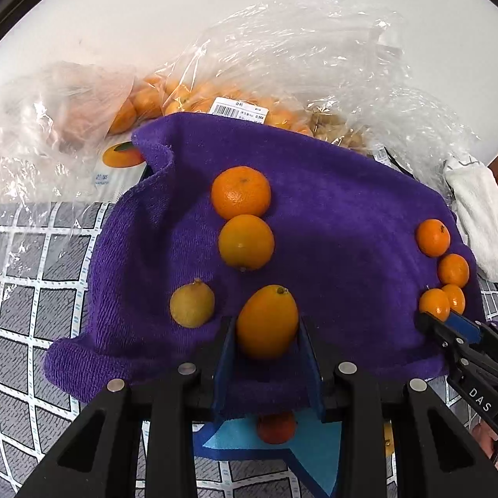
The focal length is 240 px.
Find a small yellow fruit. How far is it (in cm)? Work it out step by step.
Position in the image: (192, 301)
Edges: (182, 285), (203, 324)
Span in the image = √((203 - 182)² + (324 - 285)²) = 44 px
Real span ≈ 2.3 cm
Distance = focal length · real span / span in the image = 240 · 2.3 / 44 = 12.5 cm
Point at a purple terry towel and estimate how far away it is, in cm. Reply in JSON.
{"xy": [344, 217], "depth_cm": 20.8}
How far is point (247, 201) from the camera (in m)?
0.15
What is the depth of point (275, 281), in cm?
15.7
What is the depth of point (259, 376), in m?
0.12
